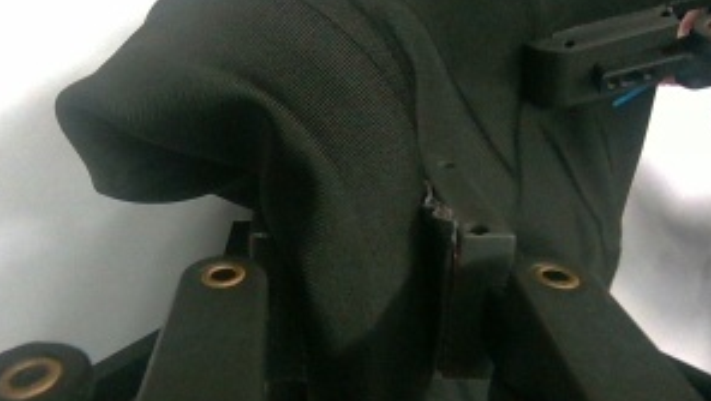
- Determine whether the spot at (56, 75) is positioned at a distance of less than 30cm from the camera. Reply YES or NO.
- YES
- Which is more close to camera, the spot at (99, 265) or the spot at (404, 169)? Answer in a sentence.
- Between the spot at (404, 169) and the spot at (99, 265), the nearer to the camera turns out to be the spot at (404, 169).
- Range to the spot at (457, 366), in centimeters? Use a full sentence.
- The distance from the camera to the spot at (457, 366) comes out to 8.5cm.
- How far off is the spot at (37, 301) from whoever took this picture, in centimeters? Answer in a sentence.
- The distance from the camera to the spot at (37, 301) is 12.2cm.
- Camera-to-spot at (575, 325) range, in centimeters? Tell me briefly.
- The camera is separated from the spot at (575, 325) by 6.6cm.
- Camera distance of the spot at (44, 49), in centimeters? Tell me briefly.
- The spot at (44, 49) appears at a camera distance of 15.0cm.
